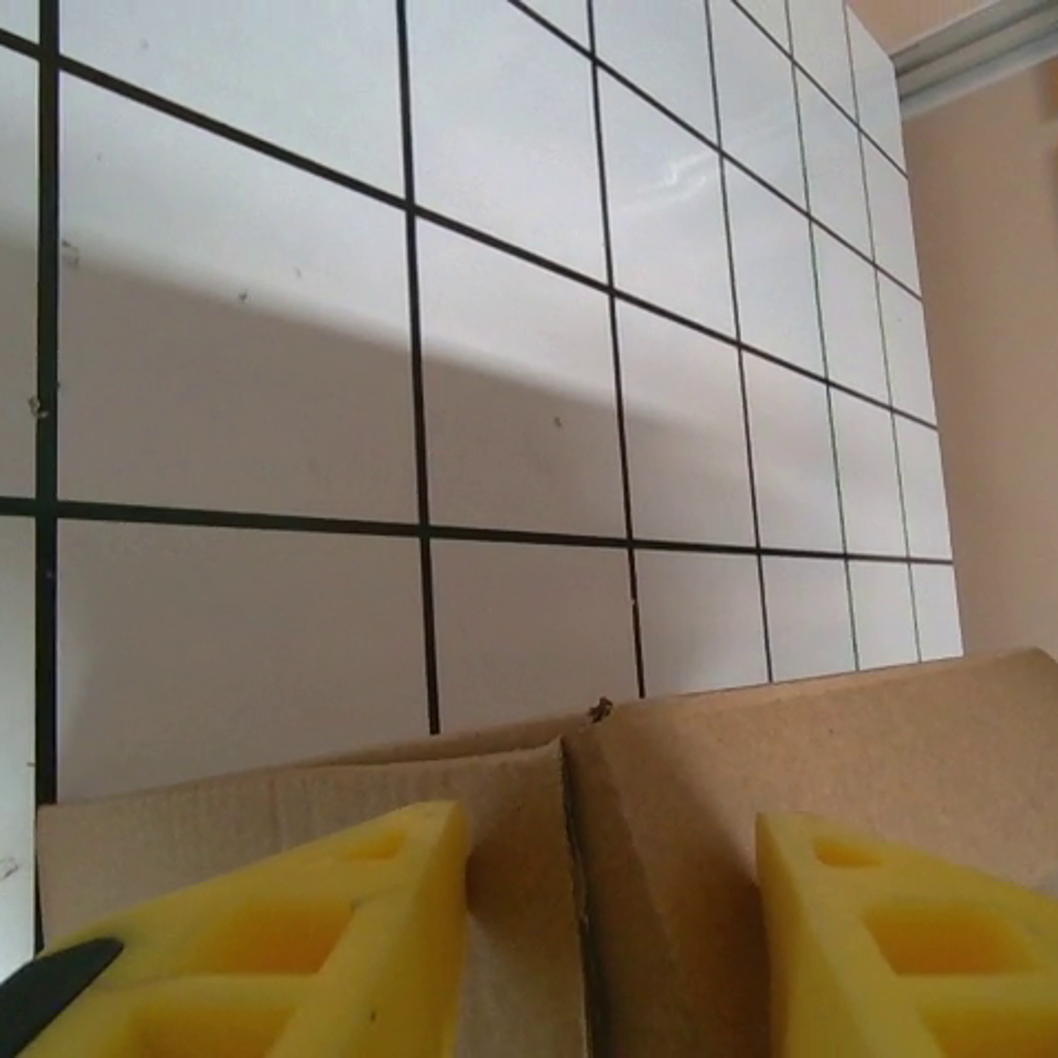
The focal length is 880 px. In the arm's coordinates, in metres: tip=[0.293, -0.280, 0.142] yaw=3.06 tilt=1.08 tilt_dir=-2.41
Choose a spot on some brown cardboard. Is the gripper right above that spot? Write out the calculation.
Brown cardboard: at (115, 854)
Where the gripper would land: (606, 851)
Error right in the image ≈ -0.003 m
Error up in the image ≈ -0.008 m
Image right, in the arm's axes = (cos(yaw), sin(yaw)) = (cos(3.06), sin(3.06)) = (-0.997, 0.082)
Image up, in the arm's axes = (-sin(yaw), cos(yaw)) = (-0.082, -0.997)
Move = error right × image right + error up × image up = -0.003 × (-0.997, 0.082) + (-0.008) × (-0.082, -0.997) = (0.004, 0.008) m
Target = tip + move = (0.293, -0.280) + (0.004, 0.008) = (0.297, -0.272) m
Distance to move = √(0.004² + 0.008²) = 0.009 m
Lined up (within 0.02 m)? 0.009 < 0.02, so yes
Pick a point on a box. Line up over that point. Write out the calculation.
Box: at (613, 814)
Where the gripper would land: (606, 851)
Error right in the image ≈ -0.006 m
Error up in the image ≈ 0.004 m
Image right, in the arm's axes = (cos(yaw), sin(yaw)) = (cos(3.06), sin(3.06)) = (-0.997, 0.082)
Image up, in the arm's axes = (-sin(yaw), cos(yaw)) = (-0.082, -0.997)
Move = error right × image right + error up × image up = -0.006 × (-0.997, 0.082) + 0.004 × (-0.082, -0.997) = (0.006, -0.004) m
Target = tip + move = (0.293, -0.280) + (0.006, -0.004) = (0.299, -0.284) m
Distance to move = √(0.006² + (-0.004)²) = 0.007 m
Already lined up (within 0.02 m)? 0.007 < 0.02, so yes
